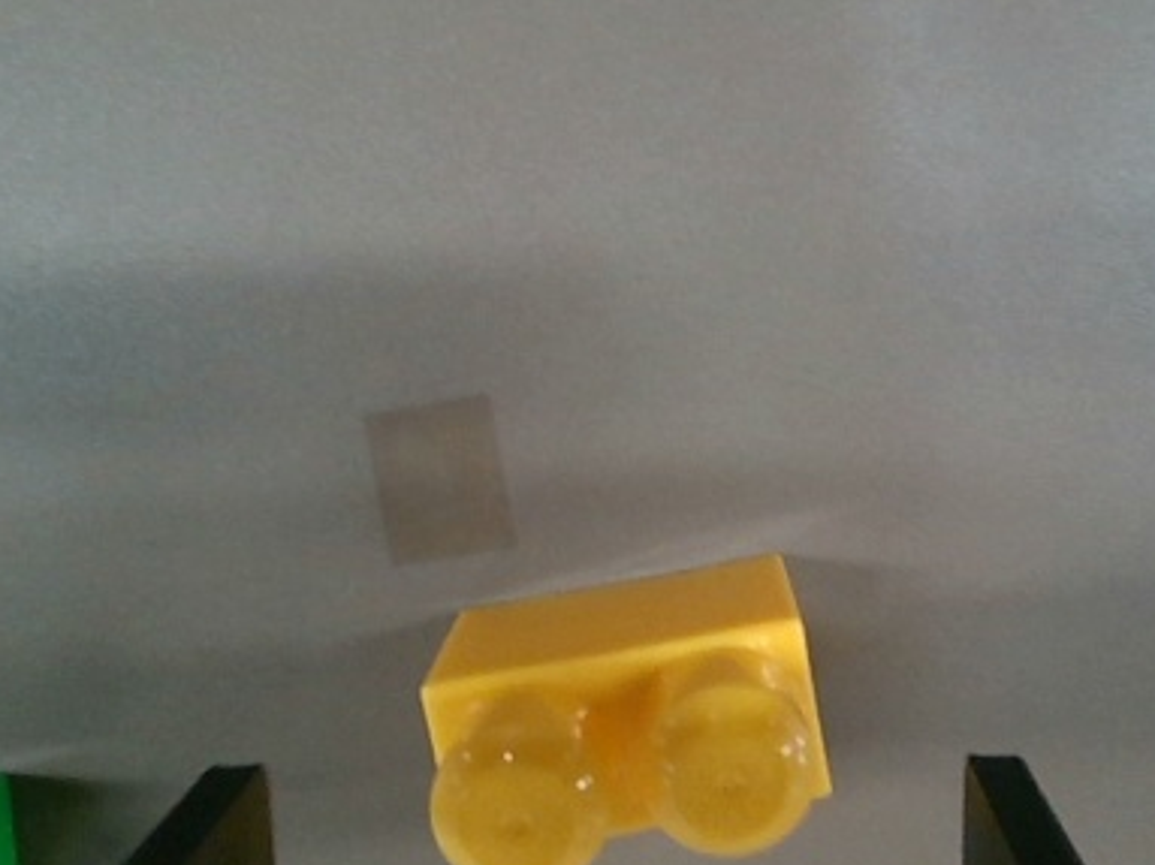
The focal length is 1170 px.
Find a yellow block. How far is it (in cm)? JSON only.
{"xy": [604, 712], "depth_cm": 19.3}
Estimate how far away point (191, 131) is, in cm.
21.4
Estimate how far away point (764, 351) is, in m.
0.22
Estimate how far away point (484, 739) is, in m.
0.18
